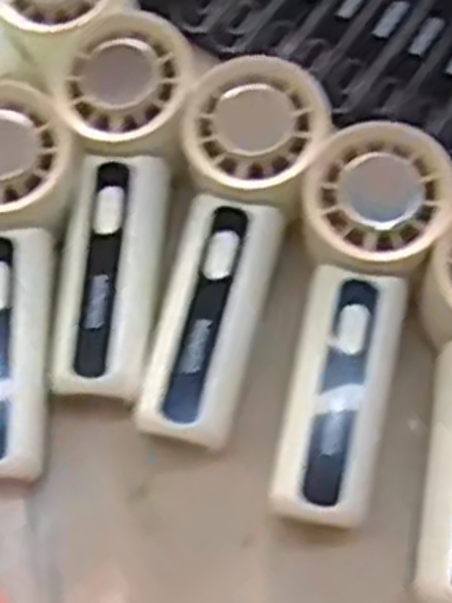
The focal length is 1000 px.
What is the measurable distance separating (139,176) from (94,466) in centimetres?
12.0

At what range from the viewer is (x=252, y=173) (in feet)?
1.343

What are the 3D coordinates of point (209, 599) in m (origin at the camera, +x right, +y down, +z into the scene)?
(-0.006, 0.117, 0.382)

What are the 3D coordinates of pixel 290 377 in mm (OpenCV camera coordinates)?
(26, 31, 400)

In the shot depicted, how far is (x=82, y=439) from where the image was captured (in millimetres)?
403

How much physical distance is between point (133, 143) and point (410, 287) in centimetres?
12.6

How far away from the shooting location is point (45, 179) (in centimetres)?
40.6

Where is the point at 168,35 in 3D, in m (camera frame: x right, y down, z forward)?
(-0.024, -0.109, 0.430)

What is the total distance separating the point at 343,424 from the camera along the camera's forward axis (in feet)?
1.233

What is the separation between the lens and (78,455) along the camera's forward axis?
401 mm

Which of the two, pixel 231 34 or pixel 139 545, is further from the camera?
pixel 231 34

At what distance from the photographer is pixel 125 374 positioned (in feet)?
1.288

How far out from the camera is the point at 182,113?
413mm

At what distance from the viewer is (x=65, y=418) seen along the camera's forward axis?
1.333 ft

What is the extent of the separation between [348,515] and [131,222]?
0.479 feet

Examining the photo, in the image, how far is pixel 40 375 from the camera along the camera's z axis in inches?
15.64

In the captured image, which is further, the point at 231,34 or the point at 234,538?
the point at 231,34

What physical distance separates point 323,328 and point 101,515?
0.115m
